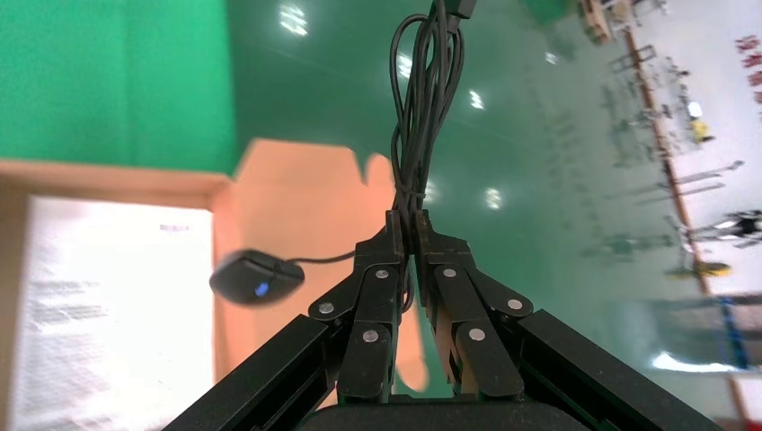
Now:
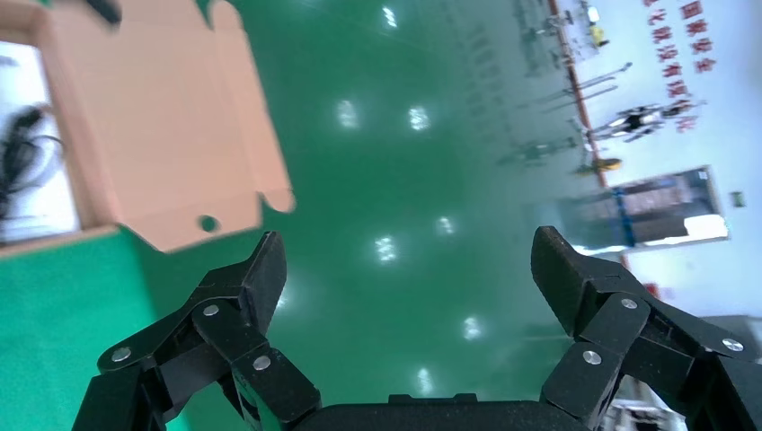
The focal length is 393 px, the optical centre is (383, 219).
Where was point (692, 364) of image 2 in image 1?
on the gripper
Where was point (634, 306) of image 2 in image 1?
on the gripper
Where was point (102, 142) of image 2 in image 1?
[256, 319]
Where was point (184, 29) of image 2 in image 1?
[341, 182]
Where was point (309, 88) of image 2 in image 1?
[443, 228]
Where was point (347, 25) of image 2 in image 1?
[477, 153]
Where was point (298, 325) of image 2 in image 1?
out of view
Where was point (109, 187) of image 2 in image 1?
hidden
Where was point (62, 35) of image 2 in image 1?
[238, 205]
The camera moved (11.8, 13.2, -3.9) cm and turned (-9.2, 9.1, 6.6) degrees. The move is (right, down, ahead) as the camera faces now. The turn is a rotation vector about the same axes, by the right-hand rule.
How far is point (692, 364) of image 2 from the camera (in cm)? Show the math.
In image 1: it moves with the camera, so can't triangulate
Depth by eye ≈ 8.9 cm
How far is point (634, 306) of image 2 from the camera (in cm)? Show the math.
In image 1: it moves with the camera, so can't triangulate
Depth by eye ≈ 9.8 cm
